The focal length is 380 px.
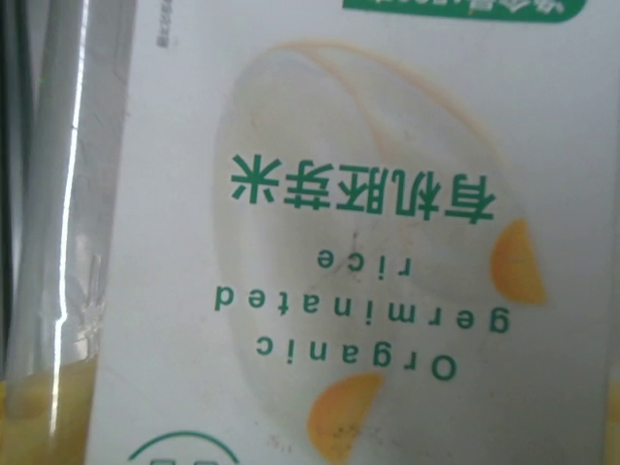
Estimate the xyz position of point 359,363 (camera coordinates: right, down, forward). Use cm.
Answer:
(2.8, 7.0, 20.4)

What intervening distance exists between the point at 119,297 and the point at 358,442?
0.197 m

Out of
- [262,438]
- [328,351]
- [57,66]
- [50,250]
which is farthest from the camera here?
[57,66]

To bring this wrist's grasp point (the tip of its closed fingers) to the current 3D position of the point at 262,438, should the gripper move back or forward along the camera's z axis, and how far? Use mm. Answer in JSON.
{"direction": "back", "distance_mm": 36}

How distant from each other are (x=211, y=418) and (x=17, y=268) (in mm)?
244

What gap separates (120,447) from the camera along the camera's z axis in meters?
0.204

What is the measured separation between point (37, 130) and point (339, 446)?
0.305m

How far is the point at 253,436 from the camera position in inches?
2.28

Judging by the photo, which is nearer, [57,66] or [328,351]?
[328,351]

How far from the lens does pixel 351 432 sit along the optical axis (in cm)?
5.8

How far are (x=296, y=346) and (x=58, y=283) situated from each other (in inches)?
5.96

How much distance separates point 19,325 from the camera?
225 mm

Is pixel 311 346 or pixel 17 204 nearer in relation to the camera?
pixel 311 346

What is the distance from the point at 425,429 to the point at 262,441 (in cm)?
2.5

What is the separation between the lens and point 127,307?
0.216 metres

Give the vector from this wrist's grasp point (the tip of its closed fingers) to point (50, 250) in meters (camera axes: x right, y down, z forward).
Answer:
(-0.163, -0.022, 0.143)

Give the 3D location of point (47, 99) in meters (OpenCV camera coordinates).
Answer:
(-0.186, -0.096, 0.270)

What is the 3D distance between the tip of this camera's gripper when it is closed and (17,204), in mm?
252

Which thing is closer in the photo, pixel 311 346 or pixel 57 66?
pixel 311 346

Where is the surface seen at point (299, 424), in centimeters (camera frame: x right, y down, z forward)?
(-0.1, 3.0, 5.9)

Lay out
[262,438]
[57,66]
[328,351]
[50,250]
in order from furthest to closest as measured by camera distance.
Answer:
[57,66] > [50,250] > [328,351] > [262,438]

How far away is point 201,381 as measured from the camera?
0.208 meters

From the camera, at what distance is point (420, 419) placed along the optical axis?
0.061 m

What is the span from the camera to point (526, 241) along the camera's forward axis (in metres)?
0.203

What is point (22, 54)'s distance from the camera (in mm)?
292

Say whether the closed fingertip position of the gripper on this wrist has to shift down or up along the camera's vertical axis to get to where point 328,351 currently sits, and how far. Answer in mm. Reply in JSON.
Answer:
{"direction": "down", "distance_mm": 30}

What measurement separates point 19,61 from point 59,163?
107 mm
